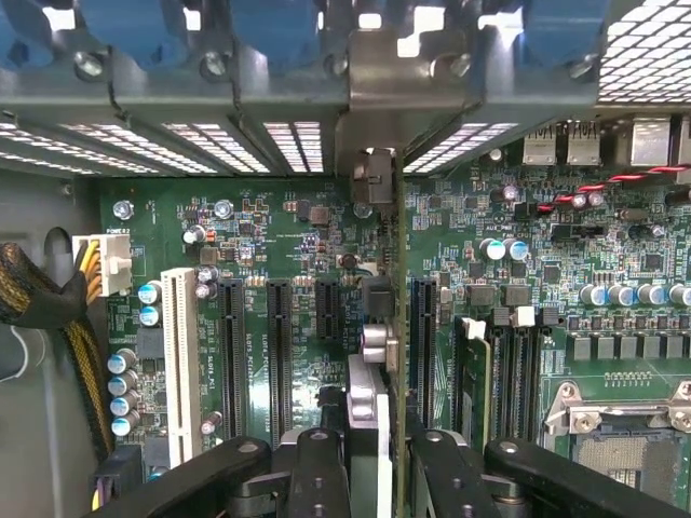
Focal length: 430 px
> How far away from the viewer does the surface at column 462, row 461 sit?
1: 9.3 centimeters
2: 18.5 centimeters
1
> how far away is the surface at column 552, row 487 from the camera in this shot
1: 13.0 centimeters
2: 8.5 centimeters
2
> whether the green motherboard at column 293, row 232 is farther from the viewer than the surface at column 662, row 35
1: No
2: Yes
2
